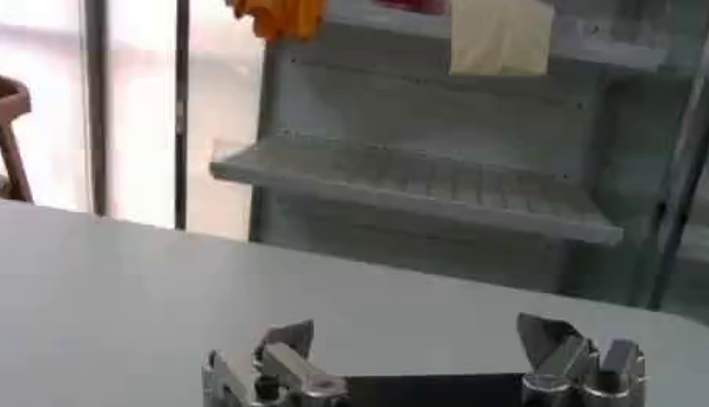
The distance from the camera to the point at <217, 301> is 469 millimetres.
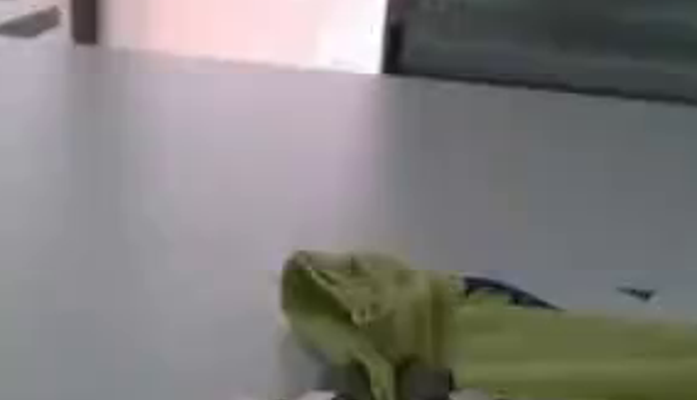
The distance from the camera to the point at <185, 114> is 494 millimetres.
